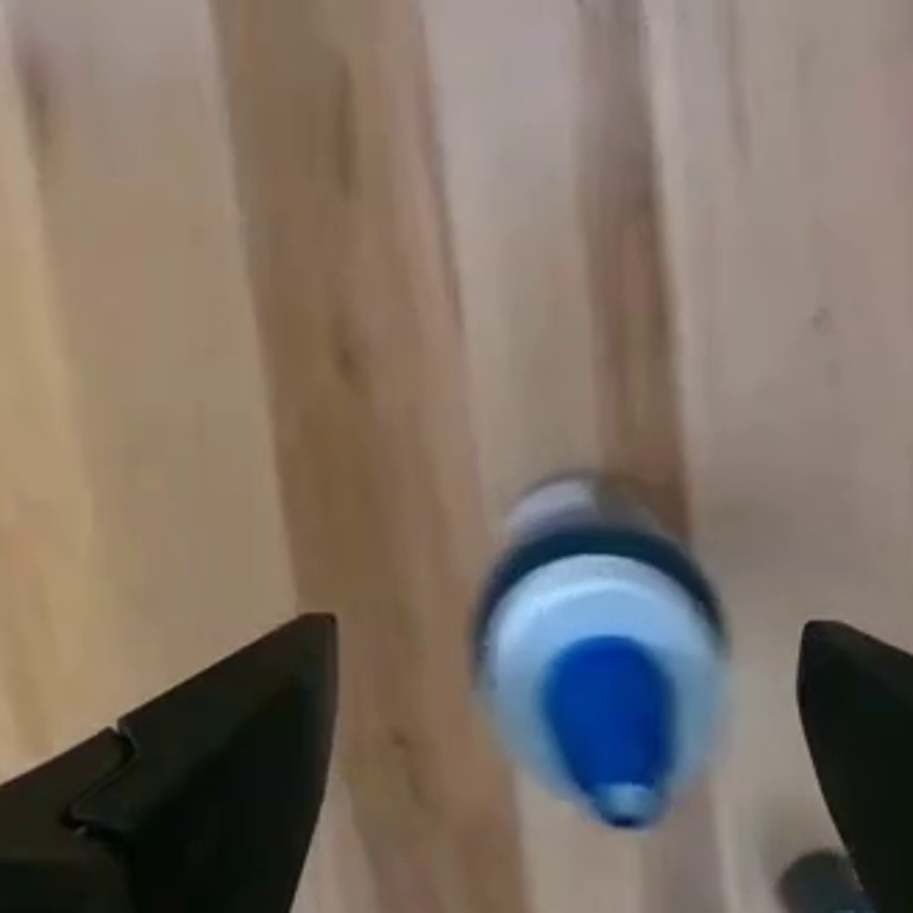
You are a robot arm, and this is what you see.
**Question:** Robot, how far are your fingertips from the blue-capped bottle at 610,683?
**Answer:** About 0.6in from the blue-capped bottle at 610,683.

